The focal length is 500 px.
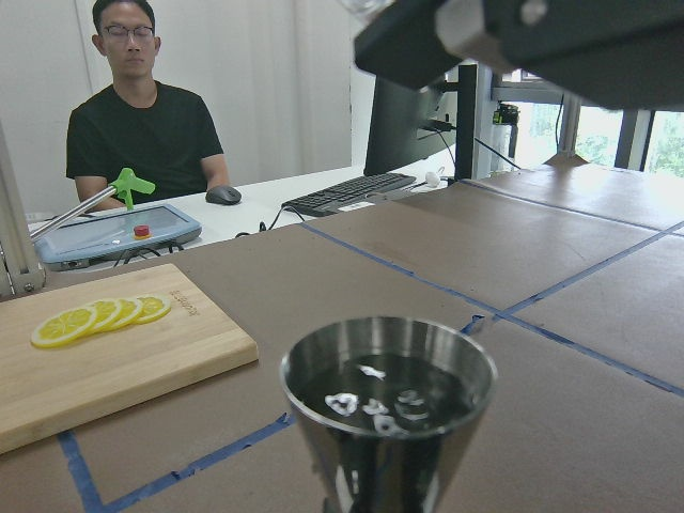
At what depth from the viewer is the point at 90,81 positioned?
2239mm

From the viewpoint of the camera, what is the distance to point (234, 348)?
433mm

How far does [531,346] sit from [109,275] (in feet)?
1.624

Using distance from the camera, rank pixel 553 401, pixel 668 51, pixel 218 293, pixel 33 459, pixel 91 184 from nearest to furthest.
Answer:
pixel 668 51
pixel 33 459
pixel 553 401
pixel 218 293
pixel 91 184

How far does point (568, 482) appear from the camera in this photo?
31.3 centimetres

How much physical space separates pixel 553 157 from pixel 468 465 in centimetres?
105.7

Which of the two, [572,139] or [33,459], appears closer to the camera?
[33,459]

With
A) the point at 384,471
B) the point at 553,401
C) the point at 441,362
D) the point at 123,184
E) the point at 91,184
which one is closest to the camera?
the point at 384,471

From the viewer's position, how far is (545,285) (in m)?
0.581

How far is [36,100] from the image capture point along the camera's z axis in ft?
7.030

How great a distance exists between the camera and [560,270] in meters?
0.619

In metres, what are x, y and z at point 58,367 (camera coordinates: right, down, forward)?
(-0.235, 0.089, 0.409)

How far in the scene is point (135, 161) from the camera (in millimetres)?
1623

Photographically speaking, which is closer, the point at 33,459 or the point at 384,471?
the point at 384,471

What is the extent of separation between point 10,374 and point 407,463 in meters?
0.419

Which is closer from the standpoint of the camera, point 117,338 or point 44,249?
point 117,338

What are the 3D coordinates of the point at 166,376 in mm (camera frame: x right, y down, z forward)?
(-142, 94, 399)

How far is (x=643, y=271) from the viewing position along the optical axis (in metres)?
0.611

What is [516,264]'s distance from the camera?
64.0 cm

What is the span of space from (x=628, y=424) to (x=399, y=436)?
0.346 meters

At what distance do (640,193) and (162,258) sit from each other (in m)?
0.867

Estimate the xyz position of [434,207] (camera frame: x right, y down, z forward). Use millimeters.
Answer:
(163, -91, 881)

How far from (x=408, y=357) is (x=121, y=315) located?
412 mm
